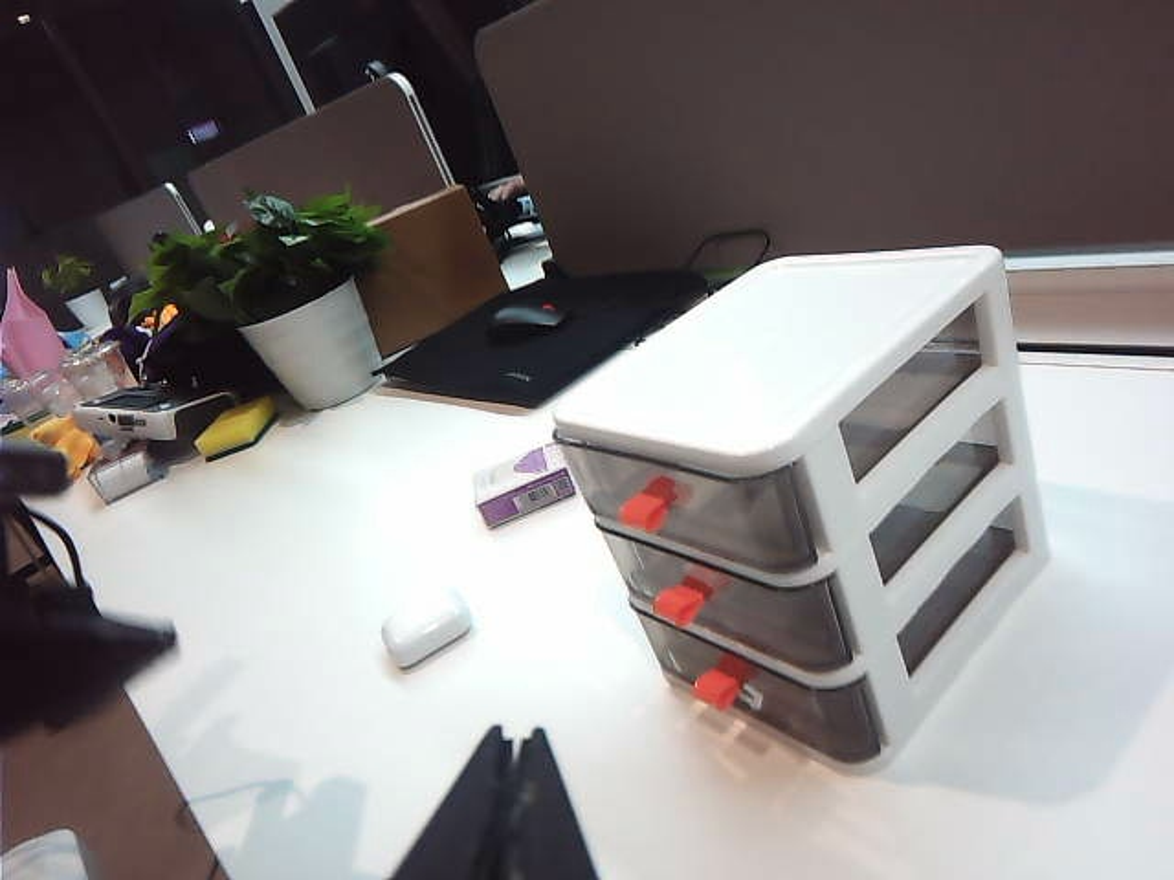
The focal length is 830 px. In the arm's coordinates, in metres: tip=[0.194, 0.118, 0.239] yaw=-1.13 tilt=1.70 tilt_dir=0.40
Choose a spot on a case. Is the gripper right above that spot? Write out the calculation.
Case: at (424, 629)
Where the gripper would land: below the image
Offset right in the image ≈ -0.176 m
Offset up in the image ≈ 0.347 m
Image right, in the arm's axes = (cos(yaw), sin(yaw)) = (cos(-1.13), sin(-1.13)) = (0.427, -0.904)
Image up, in the arm's axes = (-sin(yaw), cos(yaw)) = (0.904, 0.427)
Move = offset right × image right + offset up × image up = -0.176 × (0.427, -0.904) + 0.347 × (0.904, 0.427) = (0.239, 0.307) m
Goal = tip + move = (0.194, 0.118) + (0.239, 0.307) = (0.433, 0.425) m
Distance to move = √(0.239² + 0.307²) = 0.389 m
Lined up (within 0.02 m)? 0.389 ≥ 0.02, so no
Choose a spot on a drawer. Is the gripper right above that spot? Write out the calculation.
Drawer: at (743, 519)
Where the gripper would land: below the image
Offset right in the image ≈ 0.031 m
Offset up in the image ≈ 0.191 m
Image right, in the arm's axes = (cos(yaw), sin(yaw)) = (cos(-1.13), sin(-1.13)) = (0.427, -0.904)
Image up, in the arm's axes = (-sin(yaw), cos(yaw)) = (0.904, 0.427)
Move = offset right × image right + offset up × image up = 0.031 × (0.427, -0.904) + 0.191 × (0.904, 0.427) = (0.186, 0.054) m
Goal = tip + move = (0.194, 0.118) + (0.186, 0.054) = (0.380, 0.172) m
Distance to move = √(0.186² + 0.054²) = 0.194 m
Lined up (within 0.02 m)? 0.194 ≥ 0.02, so no
